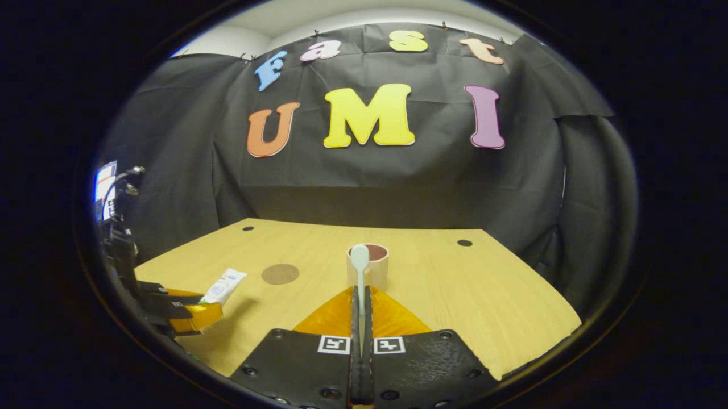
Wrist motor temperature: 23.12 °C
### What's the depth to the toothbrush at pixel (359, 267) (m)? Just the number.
0.135

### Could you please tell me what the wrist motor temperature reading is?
The wrist motor temperature is 23.12 °C.

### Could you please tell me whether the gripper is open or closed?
Closed, or nearly so

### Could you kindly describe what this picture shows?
A fisheye view shows a gripper over a light wooden table with a cup on it, another gripper at the left holding a white tube, and colourful letters on a black cloth backdrop.

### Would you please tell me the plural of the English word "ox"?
Oxen

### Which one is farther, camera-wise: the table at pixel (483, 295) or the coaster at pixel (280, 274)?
coaster

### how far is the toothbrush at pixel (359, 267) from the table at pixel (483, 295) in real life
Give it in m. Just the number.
0.325

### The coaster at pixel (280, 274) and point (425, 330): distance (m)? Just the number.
0.390

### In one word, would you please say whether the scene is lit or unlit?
Lit

